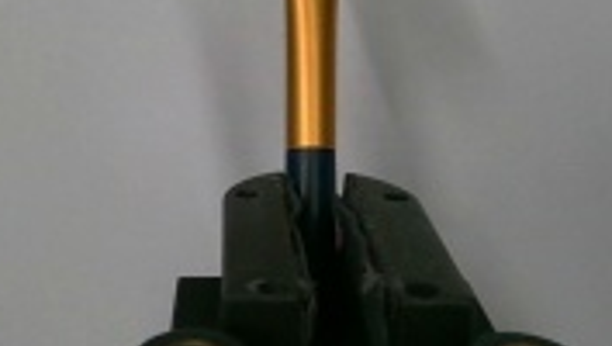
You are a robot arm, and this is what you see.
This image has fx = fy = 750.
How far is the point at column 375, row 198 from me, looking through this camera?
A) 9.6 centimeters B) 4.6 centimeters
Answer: A)
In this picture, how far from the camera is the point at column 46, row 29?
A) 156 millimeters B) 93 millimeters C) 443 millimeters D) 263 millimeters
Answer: A)
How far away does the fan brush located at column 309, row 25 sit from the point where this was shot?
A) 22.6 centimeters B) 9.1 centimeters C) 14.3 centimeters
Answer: B)
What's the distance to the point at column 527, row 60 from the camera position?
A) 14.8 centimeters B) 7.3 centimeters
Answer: A)
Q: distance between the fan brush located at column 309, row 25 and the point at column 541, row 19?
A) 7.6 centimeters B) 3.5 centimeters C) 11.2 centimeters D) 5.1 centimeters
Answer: A)
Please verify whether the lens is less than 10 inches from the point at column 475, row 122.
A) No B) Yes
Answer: B)
